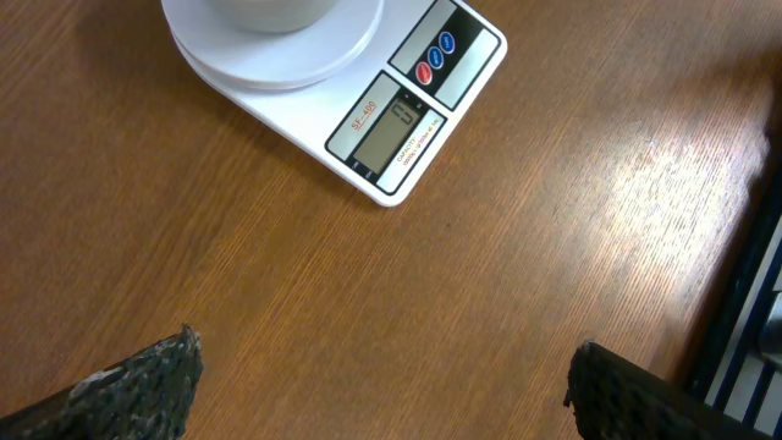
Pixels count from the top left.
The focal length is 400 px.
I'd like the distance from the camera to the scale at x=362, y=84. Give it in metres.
0.264
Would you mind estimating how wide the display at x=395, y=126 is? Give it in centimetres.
2.0
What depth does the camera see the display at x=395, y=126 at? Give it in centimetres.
26.5
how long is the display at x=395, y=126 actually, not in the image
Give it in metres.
0.050
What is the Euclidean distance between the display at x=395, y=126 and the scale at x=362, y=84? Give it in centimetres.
3.5
